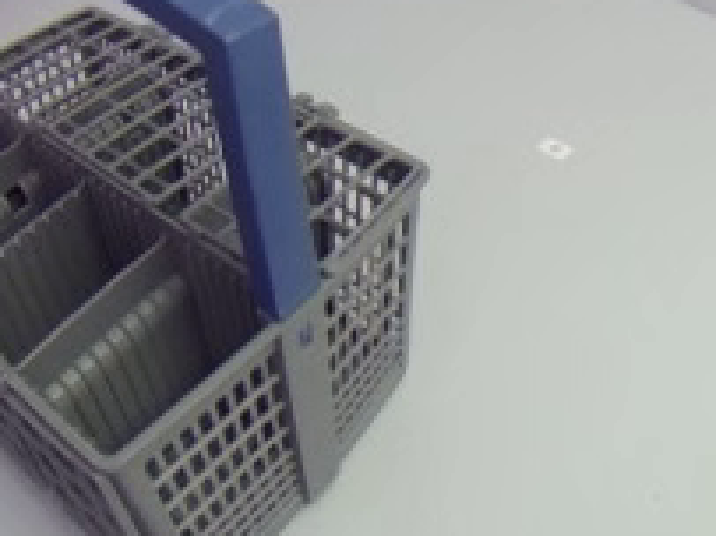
true distance the basket at (216, 467) to the surface at (273, 37) (centimetres):
13.2
the basket at (216, 467) depth from viewpoint (centimetres):
24.5
the surface at (513, 312) depth (centimetres):
38.6
